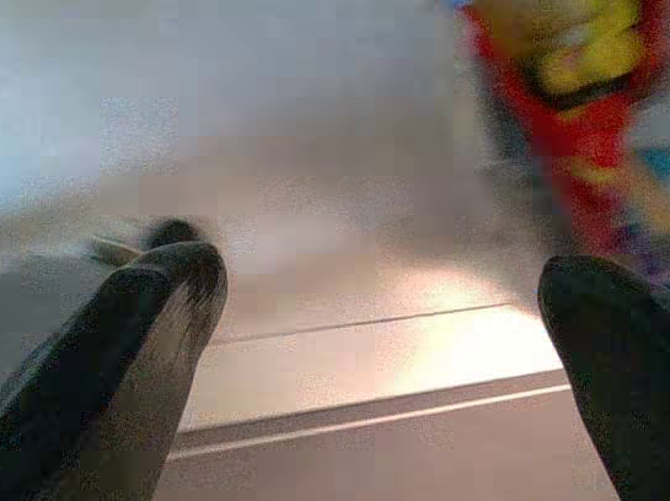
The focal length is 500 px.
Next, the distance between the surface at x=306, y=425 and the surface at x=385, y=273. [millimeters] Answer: 219 mm
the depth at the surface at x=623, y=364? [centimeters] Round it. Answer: 8 cm
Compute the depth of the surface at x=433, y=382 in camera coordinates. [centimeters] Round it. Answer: 68 cm
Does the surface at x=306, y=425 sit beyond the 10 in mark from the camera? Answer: yes
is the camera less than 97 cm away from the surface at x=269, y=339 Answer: yes
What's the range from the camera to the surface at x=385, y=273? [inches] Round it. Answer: 26 in
